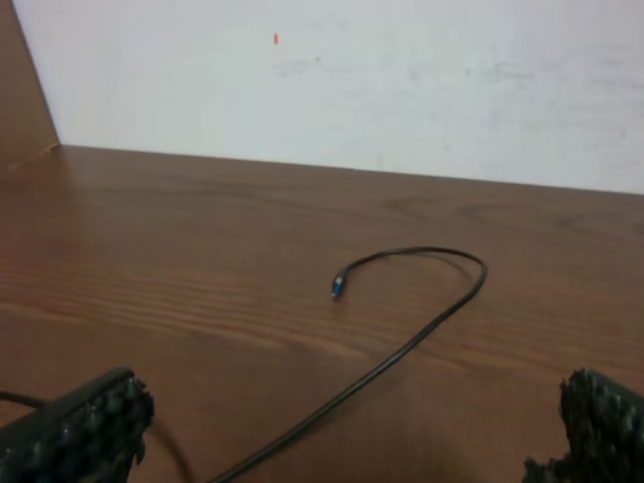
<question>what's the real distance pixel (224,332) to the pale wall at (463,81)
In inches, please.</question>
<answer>16.3 inches</answer>
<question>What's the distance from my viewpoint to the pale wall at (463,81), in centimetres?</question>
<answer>53.0 centimetres</answer>
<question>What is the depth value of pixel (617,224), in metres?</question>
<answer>0.487 metres</answer>
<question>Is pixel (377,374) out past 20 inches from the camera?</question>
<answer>No</answer>
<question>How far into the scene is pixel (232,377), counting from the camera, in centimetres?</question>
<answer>30.6 centimetres</answer>
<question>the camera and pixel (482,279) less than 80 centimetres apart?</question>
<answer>Yes</answer>
